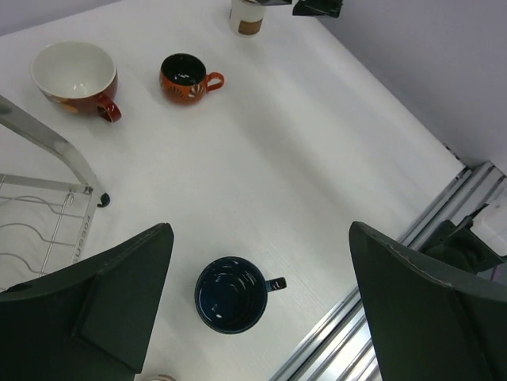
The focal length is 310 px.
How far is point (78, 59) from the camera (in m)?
0.479
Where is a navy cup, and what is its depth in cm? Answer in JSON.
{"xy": [231, 294], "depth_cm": 43.0}
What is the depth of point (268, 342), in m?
0.438
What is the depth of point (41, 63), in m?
0.447
